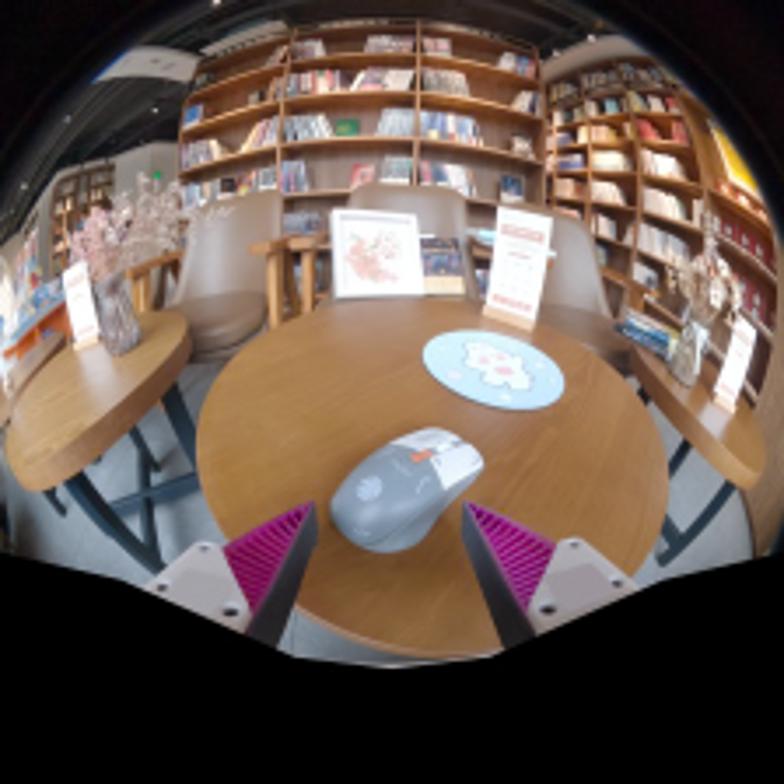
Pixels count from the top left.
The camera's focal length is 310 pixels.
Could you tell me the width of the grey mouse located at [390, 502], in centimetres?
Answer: 6.1 centimetres or so.
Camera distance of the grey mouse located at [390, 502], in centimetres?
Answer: Around 18.3 centimetres.
